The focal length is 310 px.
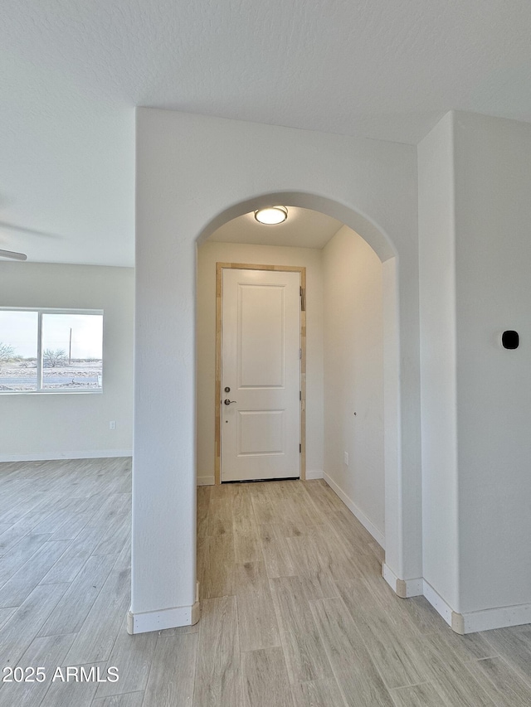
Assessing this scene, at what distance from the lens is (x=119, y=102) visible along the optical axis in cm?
152

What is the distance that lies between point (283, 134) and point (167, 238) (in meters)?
0.86

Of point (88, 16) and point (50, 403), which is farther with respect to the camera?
point (50, 403)

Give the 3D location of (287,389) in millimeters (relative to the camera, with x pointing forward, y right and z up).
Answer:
(3320, 239, -387)

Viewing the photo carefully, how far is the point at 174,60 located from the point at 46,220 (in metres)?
2.44

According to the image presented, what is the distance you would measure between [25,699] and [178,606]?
0.59 metres

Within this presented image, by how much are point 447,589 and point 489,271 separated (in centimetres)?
160

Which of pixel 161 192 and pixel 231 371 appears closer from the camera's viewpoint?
pixel 161 192

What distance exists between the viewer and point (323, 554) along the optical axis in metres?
2.03

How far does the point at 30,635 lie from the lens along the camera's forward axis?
1447mm

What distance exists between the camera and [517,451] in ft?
5.05

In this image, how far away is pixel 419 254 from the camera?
1759mm

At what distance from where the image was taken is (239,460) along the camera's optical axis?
3223 millimetres

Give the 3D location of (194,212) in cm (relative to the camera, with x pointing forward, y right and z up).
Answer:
(154, -36, 71)

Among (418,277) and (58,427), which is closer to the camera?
(418,277)

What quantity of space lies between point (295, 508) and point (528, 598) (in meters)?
1.56

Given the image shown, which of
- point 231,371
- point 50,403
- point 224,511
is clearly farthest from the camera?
point 50,403

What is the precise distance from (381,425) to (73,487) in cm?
317

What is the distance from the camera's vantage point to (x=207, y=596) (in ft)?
5.47

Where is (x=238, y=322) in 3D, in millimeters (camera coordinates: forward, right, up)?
(3252, -287, 326)

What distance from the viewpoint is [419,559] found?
1.68 meters

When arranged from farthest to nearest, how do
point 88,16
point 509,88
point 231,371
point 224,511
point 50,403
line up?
point 50,403 → point 231,371 → point 224,511 → point 509,88 → point 88,16

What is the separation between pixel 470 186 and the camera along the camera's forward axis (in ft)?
5.06
